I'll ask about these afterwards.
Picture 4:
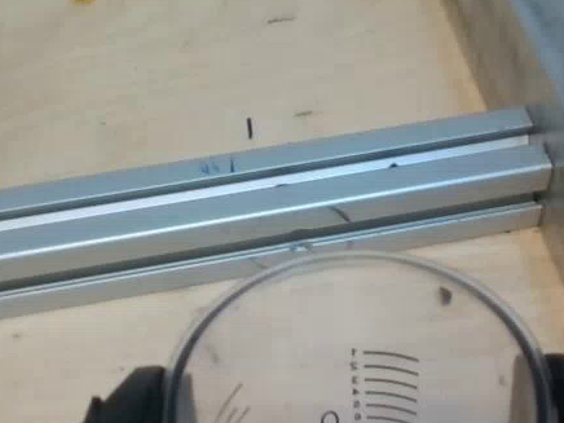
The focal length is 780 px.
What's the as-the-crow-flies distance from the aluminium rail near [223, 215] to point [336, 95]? My estimate is 3.9 in.
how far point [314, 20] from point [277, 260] They're about 5.4 in apart.
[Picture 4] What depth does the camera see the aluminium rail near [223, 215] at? 9.3 in, roughly.
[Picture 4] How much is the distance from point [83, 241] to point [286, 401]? It comes to 4.5 in.
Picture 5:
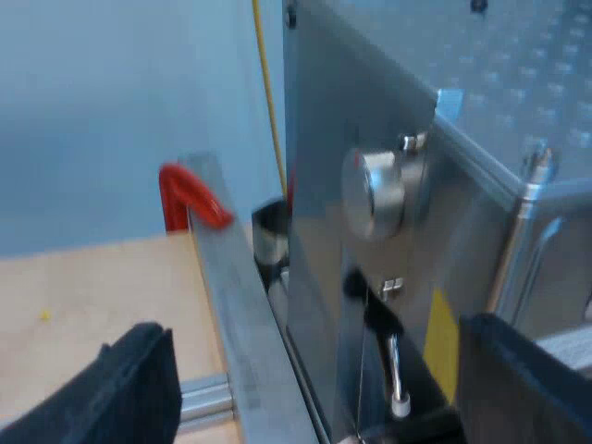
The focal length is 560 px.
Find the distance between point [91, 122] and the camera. Its depth is about 39.1 in.
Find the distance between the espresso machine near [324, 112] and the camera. Around 12.4 in.
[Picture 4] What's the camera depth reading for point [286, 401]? 5.6 in.
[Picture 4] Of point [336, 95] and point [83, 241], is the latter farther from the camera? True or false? false
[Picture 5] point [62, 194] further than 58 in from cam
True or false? false
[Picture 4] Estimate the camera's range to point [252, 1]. I'd say 14.2 in.
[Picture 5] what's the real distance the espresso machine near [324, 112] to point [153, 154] About 31.8 in, straight-line.
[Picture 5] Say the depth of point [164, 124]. It's about 41.0 in away.
